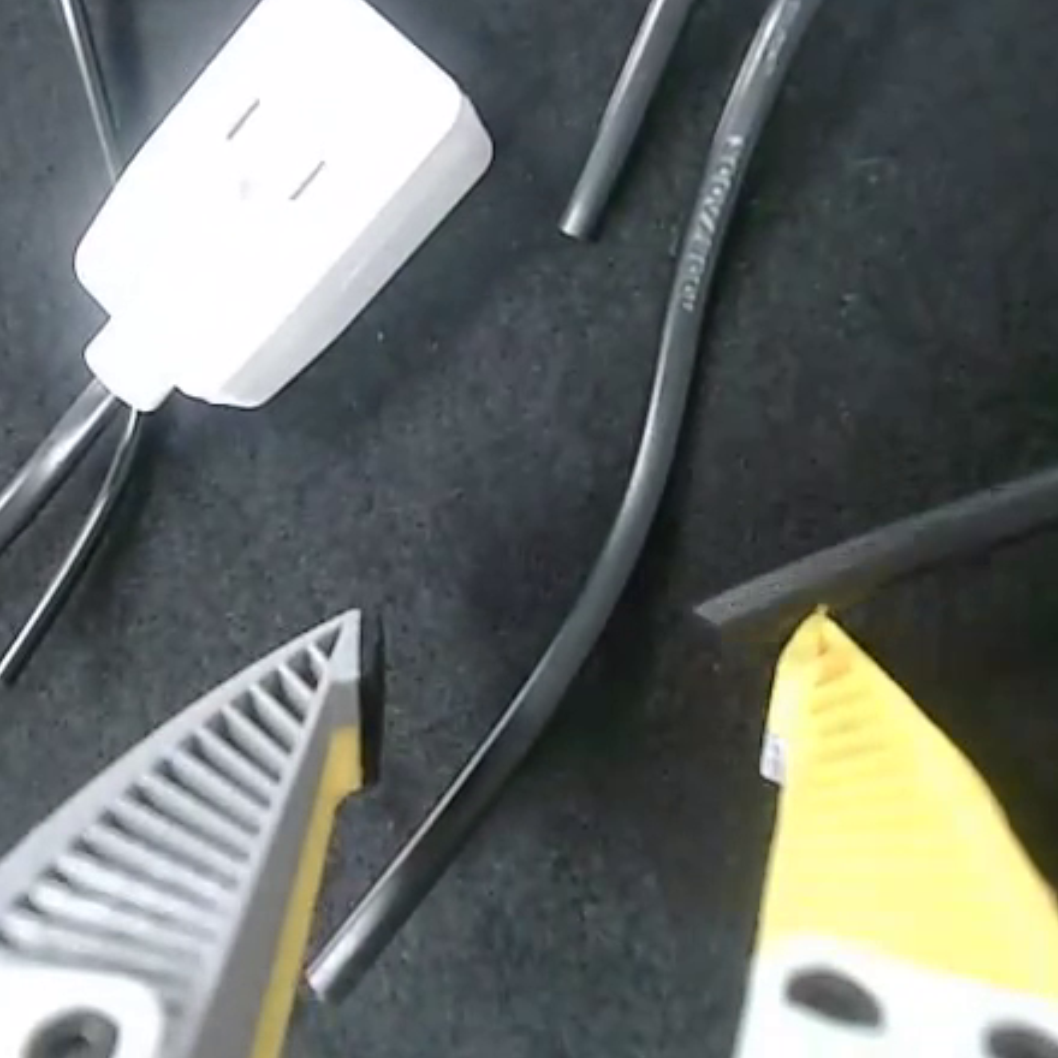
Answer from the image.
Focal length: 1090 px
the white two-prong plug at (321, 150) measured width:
0.03 metres
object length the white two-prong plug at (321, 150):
0.06 metres
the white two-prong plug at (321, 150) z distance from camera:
0.13 metres
